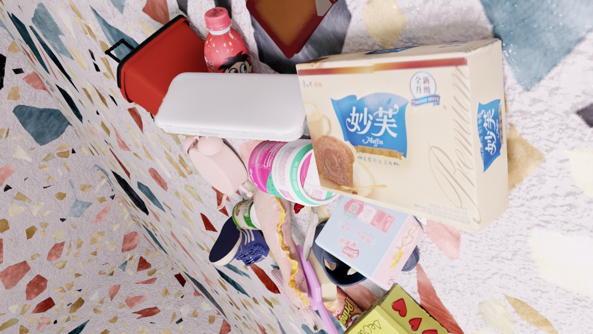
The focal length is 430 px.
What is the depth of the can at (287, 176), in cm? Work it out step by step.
Edge pixels: (250, 155), (338, 196)
True size parallel to the image plane: about 13.9 cm
Size in the image = sqrt((338 - 250)^2 + (196 - 155)^2) = 97 px
Distance = focal length * true size / size in the image = 430 * 13.9 / 97 = 61.6 cm
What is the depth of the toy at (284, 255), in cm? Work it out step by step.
Edge pixels: (270, 194), (292, 303)
True size parallel to the image plane: about 20.6 cm
Size in the image = sqrt((292 - 270)^2 + (303 - 194)^2) = 111 px
Distance = focal length * true size / size in the image = 430 * 20.6 / 111 = 79.8 cm
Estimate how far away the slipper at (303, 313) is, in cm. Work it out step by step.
Edge pixels: (270, 272), (319, 330)
True size parallel to the image plane: about 18.7 cm
Size in the image = sqrt((319 - 270)^2 + (330 - 272)^2) = 76 px
Distance = focal length * true size / size in the image = 430 * 18.7 / 76 = 105.8 cm
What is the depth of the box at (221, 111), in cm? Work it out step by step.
Edge pixels: (159, 106), (305, 114)
True size parallel to the image plane: about 19.0 cm
Size in the image = sqrt((305 - 159)^2 + (114 - 106)^2) = 146 px
Distance = focal length * true size / size in the image = 430 * 19.0 / 146 = 56.0 cm
